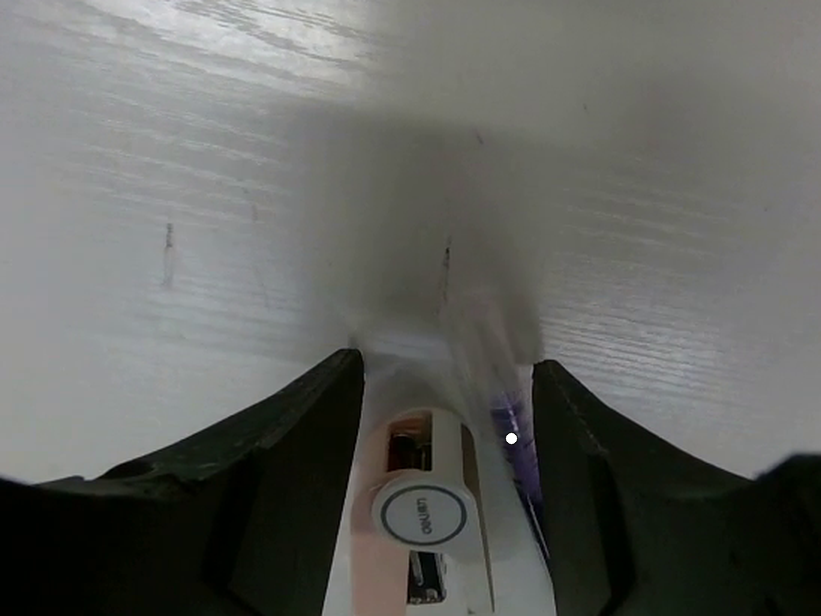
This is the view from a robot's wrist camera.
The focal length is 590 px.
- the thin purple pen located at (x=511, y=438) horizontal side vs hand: right
